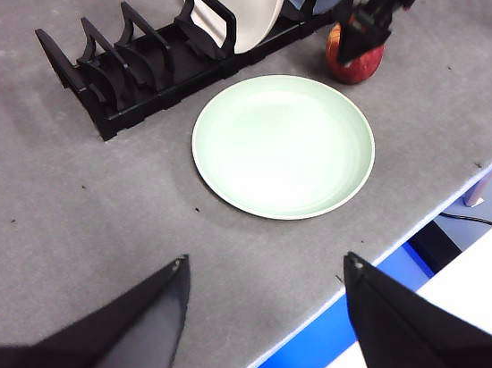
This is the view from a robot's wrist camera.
### If someone wants to set a spoon beside the apple on the side opposite the gripper, which side, left or right, in the camera's view should they use?
Right

### Which way should the gripper drift, right or left, to bump into the apple?
Right

